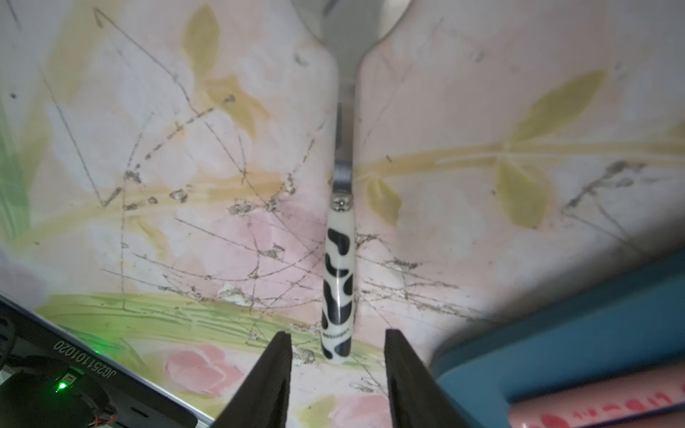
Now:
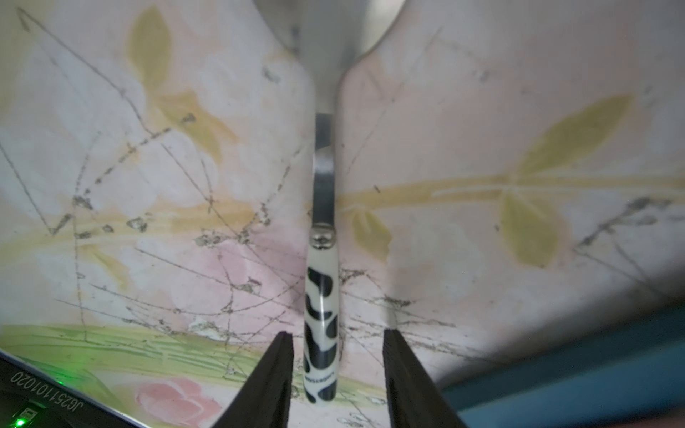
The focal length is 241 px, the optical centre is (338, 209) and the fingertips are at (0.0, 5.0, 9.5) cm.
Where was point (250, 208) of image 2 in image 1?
[279, 178]
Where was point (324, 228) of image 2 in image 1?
[343, 193]
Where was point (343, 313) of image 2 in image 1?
[357, 276]
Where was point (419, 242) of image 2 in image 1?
[425, 207]
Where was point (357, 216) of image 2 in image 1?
[371, 183]
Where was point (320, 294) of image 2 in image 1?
[338, 252]
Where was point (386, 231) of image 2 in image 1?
[396, 197]
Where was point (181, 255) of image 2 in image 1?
[215, 223]
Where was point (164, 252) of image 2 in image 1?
[200, 221]
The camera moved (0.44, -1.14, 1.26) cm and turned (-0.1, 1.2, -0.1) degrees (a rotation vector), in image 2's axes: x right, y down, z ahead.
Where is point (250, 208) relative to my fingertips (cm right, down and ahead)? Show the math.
Match in image 1: (279, 178)
Lens distortion: small, but non-square pixels can throw off triangulation
Depth ≈ 8.3 cm
Right of the camera = (x - centre x) · depth / focal length = (250 - 338) · 8.3 / 241 = -3.0 cm
Down from the camera = (y - centre y) · depth / focal length = (208 - 209) · 8.3 / 241 = 0.0 cm
Offset = (right, down, depth) - fingertips = (-3.0, 0.0, 8.3) - (0.0, 5.0, 9.5) = (-3.0, -5.0, -1.2) cm
Between the fingers? no
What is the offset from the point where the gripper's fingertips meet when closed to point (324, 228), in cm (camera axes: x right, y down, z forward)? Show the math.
Match in image 1: (343, 193)
Lens distortion: small
Corrected for the turn = (343, 193) rotated by (0.1, -1.2, 0.1) degrees = (338, 193)
Disparity in y = 193 - 228 = -35 px
Pixels from centre = 193 - 209 = -16 px
Depth = (focal length · move down - pixels from centre · move ahead) / disparity = (241 · (-1.14) - (-16) · 1.26) / (-35) = (-274.74 - (-20.16)) / (-35) = -254.58 / (-35) = 7.3 cm
Right of the camera = (x - centre x) · depth / focal length = (324 - 338) · 7.3 / 241 = -0.4 cm
Down from the camera = (y - centre y) · depth / focal length = (228 - 209) · 7.3 / 241 = 0.6 cm
Offset = (right, down, depth) - fingertips = (-0.4, 0.6, 7.3) - (0.0, 5.0, 9.5) = (-0.4, -4.4, -2.2) cm
Between the fingers? no
